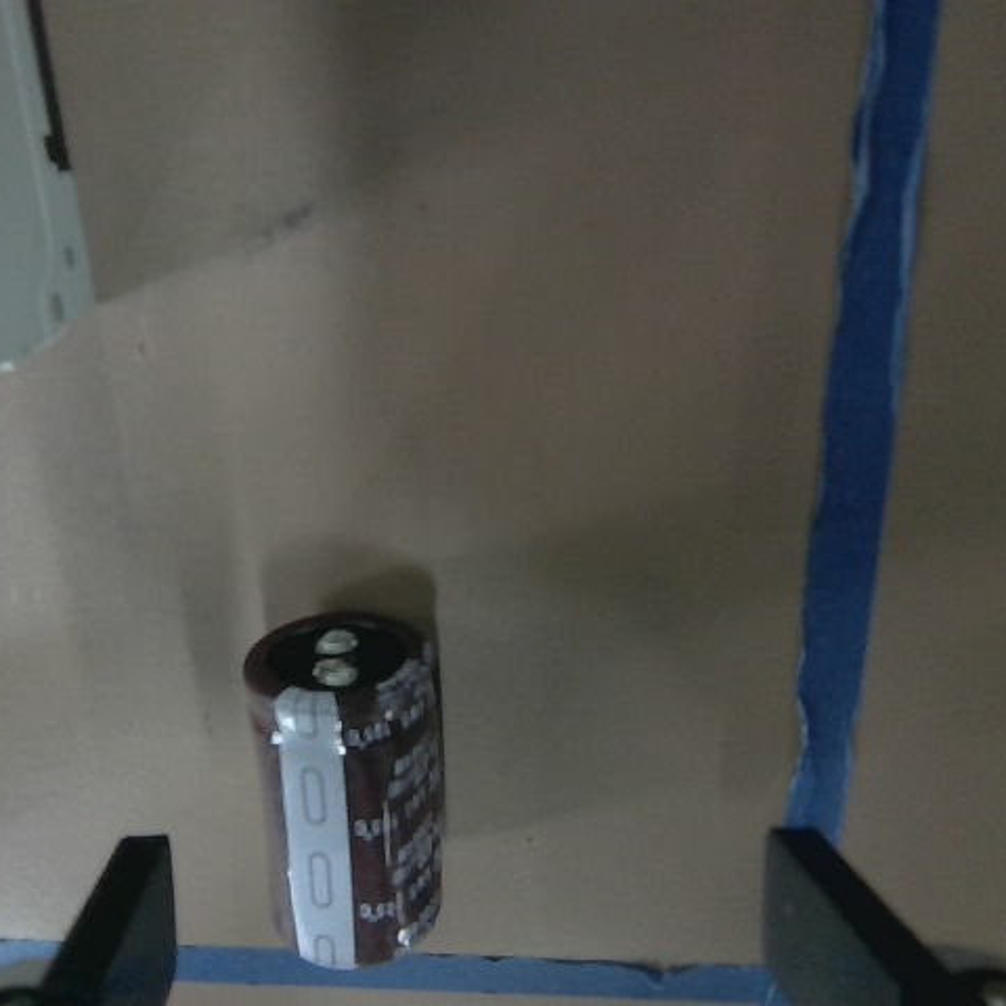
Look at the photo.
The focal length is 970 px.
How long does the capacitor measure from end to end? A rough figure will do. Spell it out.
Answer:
fifty-seven millimetres
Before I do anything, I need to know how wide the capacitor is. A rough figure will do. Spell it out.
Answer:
twenty-nine millimetres
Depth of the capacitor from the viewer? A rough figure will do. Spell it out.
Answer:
one hundred forty-five millimetres
